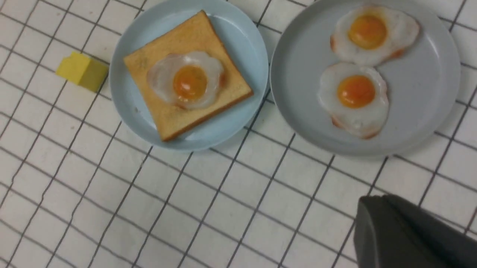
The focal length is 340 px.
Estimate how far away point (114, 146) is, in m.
0.411
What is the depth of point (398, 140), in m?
0.348
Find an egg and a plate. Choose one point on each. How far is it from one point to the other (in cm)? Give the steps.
Egg: at (186, 79), depth: about 37.2 cm
Plate: at (130, 104), depth: about 40.8 cm
Difference across the image: about 7.7 cm
Depth difference = 40.8 - 37.2 = 3.6 cm
Straight-line distance = sqrt(difference across the image^2 + depth difference^2) = sqrt(7.7^2 + 3.6^2) = 8.5 cm
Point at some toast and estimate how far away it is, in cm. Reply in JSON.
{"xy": [175, 118], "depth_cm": 37.9}
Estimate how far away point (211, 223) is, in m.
0.379
